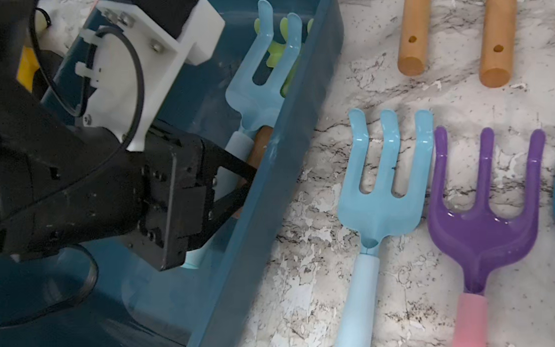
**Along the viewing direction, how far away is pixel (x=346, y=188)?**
25.8cm

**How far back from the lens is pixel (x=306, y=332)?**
23.7cm

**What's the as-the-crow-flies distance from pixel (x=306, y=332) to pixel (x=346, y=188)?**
10.6cm

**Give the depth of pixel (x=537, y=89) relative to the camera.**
22.4cm

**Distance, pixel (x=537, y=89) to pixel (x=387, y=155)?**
12.1cm

